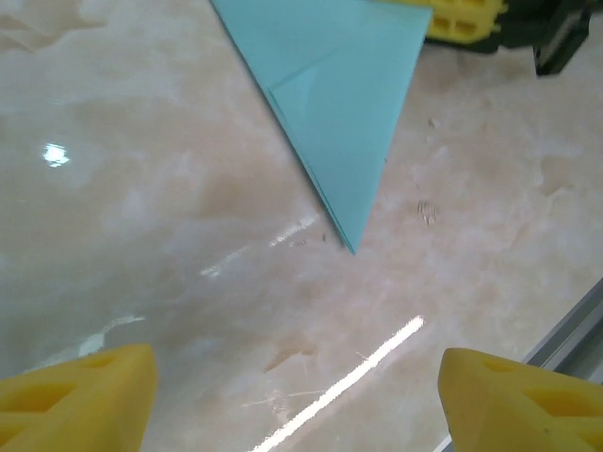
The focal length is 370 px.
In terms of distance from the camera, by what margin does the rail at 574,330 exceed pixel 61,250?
7.4 centimeters
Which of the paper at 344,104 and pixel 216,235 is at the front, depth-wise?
pixel 216,235
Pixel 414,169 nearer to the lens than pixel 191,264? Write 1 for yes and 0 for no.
0
